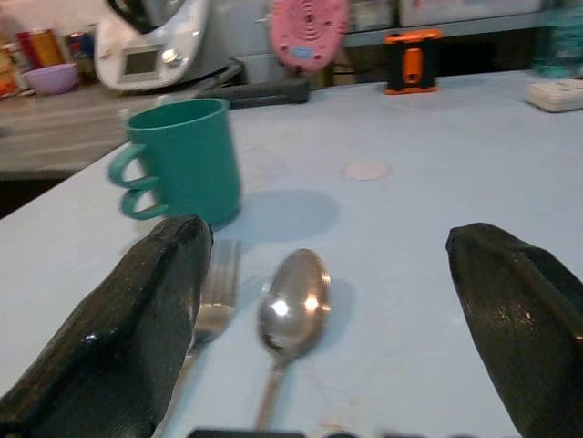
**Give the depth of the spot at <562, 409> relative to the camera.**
About 6.2 centimetres from the camera.

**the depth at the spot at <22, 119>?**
82.6 centimetres or so.

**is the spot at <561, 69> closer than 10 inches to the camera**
nope

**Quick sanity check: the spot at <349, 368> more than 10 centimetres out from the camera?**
yep

